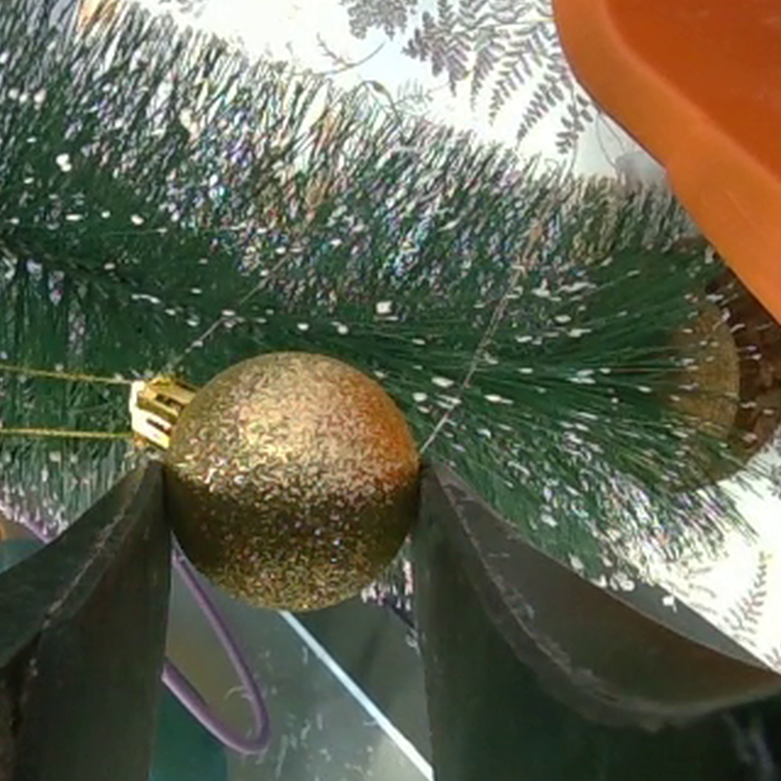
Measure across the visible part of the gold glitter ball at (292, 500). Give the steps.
Actual size ≈ 3.7 cm
Endpoints: (292, 355), (292, 608)
Size in pixels = 608 - 355 = 253 px
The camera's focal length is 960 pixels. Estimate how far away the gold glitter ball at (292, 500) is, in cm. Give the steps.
Distance = focal length · actual size / size in pixels = 960 · 3.7 / 253 = 14.0 cm
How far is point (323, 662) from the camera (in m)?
0.53
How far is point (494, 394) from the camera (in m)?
0.21
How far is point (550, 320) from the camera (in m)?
0.21
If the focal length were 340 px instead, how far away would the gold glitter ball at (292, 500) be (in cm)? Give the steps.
Distance = focal length · actual size / size in pixels = 340 · 3.7 / 253 = 5.0 cm
